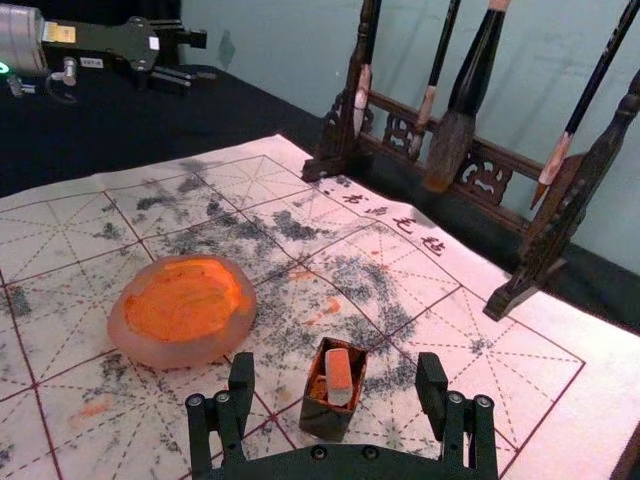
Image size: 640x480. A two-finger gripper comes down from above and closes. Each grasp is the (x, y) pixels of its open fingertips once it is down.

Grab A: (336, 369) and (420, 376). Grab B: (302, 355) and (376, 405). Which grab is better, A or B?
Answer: B

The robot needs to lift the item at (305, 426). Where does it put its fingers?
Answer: [[290, 370], [381, 399]]

